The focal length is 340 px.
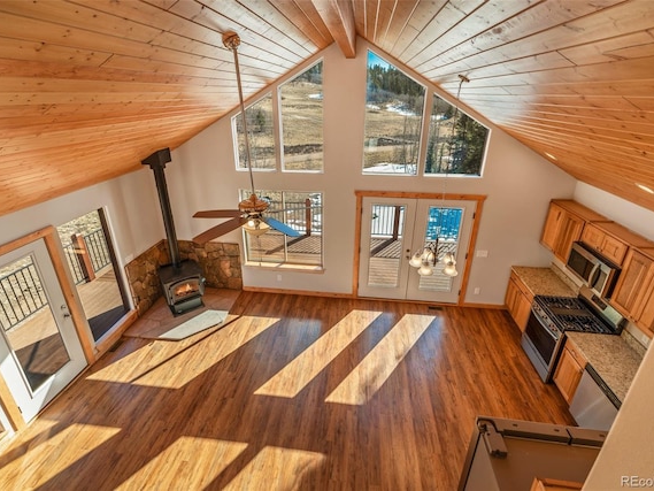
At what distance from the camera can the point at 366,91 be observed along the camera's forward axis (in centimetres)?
506

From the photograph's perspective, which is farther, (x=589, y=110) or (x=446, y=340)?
(x=446, y=340)

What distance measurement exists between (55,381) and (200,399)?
6.02ft

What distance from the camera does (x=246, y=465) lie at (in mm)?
3487

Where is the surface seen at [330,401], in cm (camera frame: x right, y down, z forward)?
(4, 195, 421)

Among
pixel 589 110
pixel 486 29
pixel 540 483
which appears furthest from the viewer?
pixel 589 110

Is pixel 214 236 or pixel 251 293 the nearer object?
pixel 214 236

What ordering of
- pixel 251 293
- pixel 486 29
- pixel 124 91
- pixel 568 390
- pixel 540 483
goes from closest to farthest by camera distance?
1. pixel 540 483
2. pixel 486 29
3. pixel 124 91
4. pixel 568 390
5. pixel 251 293

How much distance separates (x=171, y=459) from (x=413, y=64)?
5344 millimetres

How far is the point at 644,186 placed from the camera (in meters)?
3.10

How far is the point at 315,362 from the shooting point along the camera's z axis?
4.83m

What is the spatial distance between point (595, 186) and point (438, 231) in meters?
2.18

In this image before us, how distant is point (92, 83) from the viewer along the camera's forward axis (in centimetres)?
207

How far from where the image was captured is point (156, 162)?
5.10m

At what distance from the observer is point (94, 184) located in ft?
15.6

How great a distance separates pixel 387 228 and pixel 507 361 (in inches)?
108

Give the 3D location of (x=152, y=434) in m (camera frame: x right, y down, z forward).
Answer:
(-1.96, 2.11, 3.78)

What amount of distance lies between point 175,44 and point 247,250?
14.8 feet

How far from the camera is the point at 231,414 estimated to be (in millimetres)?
4039

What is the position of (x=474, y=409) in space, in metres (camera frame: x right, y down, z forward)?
(1.80, 2.01, 4.12)

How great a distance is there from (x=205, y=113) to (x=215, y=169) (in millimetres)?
1389

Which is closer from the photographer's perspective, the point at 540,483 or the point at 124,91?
the point at 540,483

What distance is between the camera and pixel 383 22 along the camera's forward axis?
295cm
